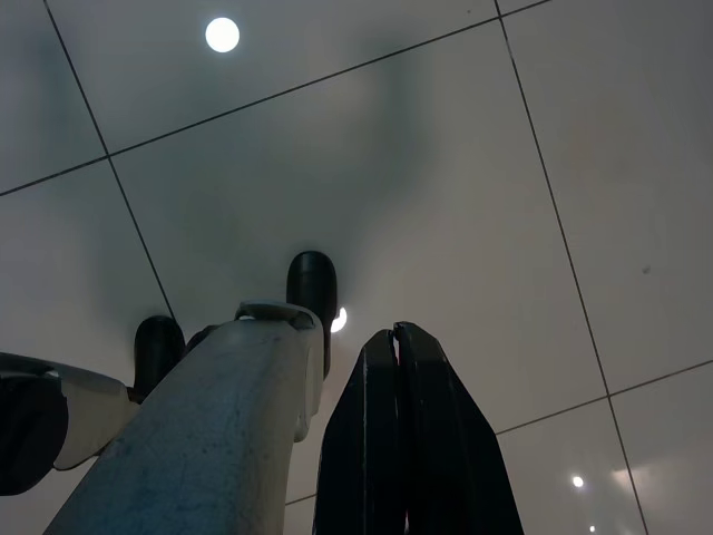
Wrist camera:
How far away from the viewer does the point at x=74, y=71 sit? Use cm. 60.2 centimeters
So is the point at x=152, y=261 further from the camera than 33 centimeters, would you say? yes
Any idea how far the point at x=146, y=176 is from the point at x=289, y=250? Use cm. 21.9 centimeters
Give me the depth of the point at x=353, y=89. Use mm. 612 millimeters
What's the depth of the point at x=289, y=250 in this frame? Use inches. 24.9 inches
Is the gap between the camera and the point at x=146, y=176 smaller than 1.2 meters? yes
